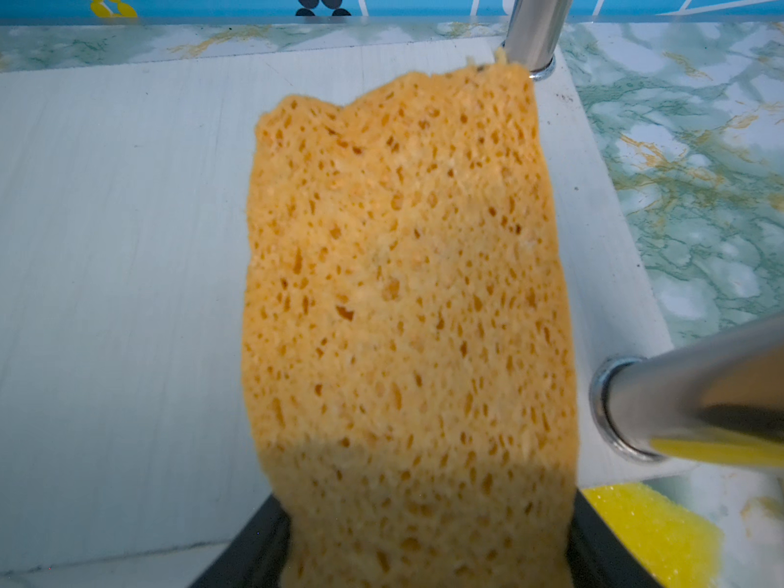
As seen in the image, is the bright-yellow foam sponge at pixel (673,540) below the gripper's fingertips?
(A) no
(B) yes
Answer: (B)
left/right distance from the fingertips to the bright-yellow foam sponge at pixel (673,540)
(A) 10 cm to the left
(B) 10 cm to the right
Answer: (B)
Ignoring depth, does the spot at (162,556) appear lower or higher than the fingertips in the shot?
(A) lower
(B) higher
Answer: (A)
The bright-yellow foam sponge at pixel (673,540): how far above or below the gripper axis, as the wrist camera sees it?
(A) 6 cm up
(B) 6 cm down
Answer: (B)
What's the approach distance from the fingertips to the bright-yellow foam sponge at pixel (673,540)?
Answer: 1 cm
